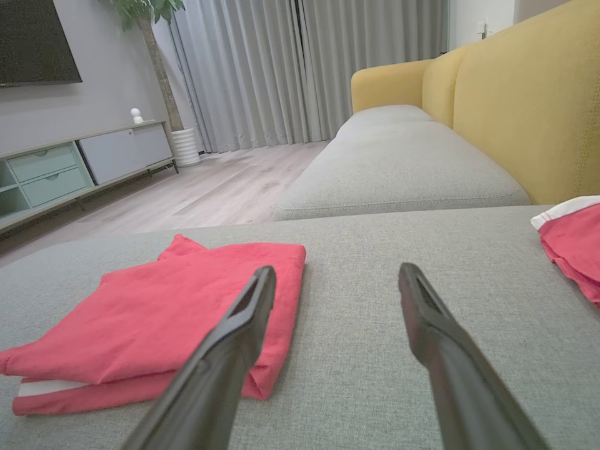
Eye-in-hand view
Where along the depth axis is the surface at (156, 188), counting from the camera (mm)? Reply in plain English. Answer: Seen from the camera, the surface at (156, 188) lies at a depth of 2726 mm.
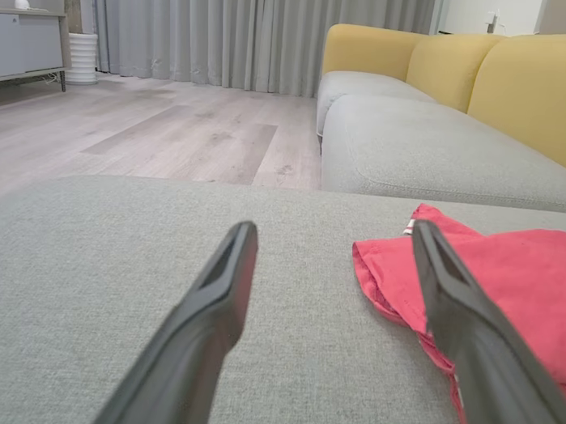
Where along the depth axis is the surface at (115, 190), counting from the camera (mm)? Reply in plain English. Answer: Seen from the camera, the surface at (115, 190) lies at a depth of 468 mm.
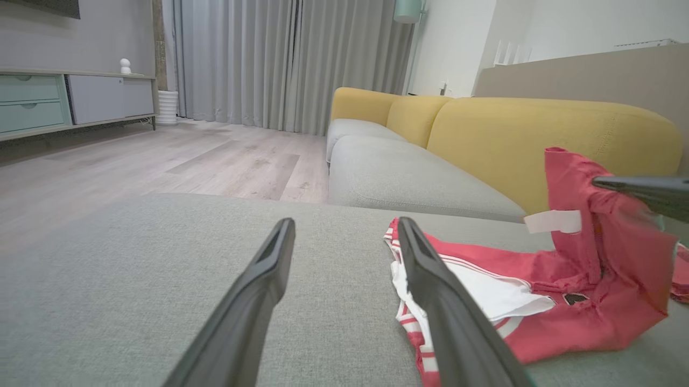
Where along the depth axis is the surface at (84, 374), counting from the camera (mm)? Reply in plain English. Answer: Seen from the camera, the surface at (84, 374) lies at a depth of 166 mm.
